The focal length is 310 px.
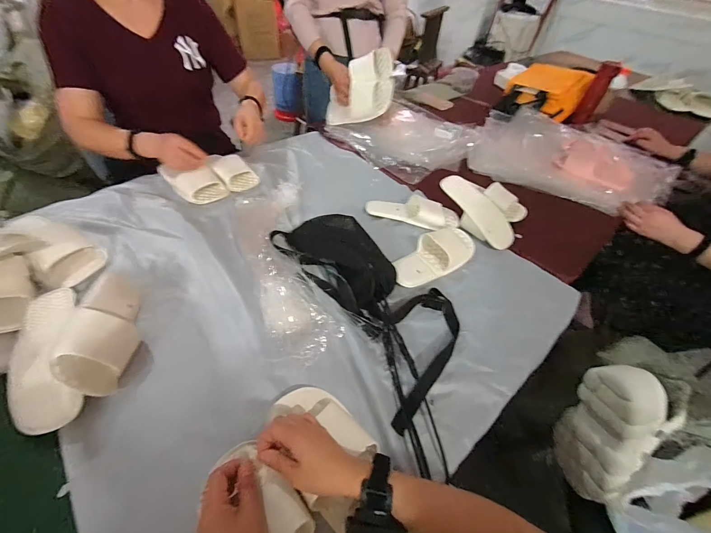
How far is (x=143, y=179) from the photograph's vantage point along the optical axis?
2.723 ft

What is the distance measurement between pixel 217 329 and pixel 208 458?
0.674 feet

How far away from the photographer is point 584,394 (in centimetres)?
56.9

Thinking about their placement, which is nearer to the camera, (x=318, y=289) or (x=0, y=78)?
(x=318, y=289)

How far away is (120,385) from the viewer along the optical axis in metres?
0.475

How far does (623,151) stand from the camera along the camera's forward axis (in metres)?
1.166

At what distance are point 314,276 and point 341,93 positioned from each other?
703 millimetres

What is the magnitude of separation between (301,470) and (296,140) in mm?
988

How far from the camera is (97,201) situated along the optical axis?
0.757 m

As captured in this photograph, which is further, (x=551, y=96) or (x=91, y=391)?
(x=551, y=96)

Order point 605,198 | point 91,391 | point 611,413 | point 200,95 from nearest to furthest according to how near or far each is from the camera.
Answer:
point 91,391 → point 611,413 → point 605,198 → point 200,95

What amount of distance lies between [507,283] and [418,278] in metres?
0.196

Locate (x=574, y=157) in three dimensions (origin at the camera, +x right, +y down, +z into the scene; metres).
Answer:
(0.714, -0.356, 1.016)

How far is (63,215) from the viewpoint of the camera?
2.306 feet

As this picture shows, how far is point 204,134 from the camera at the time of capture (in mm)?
1081

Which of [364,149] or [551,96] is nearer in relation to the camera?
[364,149]

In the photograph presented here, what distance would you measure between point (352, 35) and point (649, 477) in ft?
4.663

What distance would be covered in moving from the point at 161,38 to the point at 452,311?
1056mm

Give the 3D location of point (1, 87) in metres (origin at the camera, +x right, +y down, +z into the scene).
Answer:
(-1.573, -0.793, 1.382)

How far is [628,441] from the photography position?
514mm

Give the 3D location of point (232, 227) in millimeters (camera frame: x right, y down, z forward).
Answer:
(-286, -90, 724)

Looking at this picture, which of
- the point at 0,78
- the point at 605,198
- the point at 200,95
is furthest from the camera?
the point at 0,78

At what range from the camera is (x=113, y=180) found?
1.079m
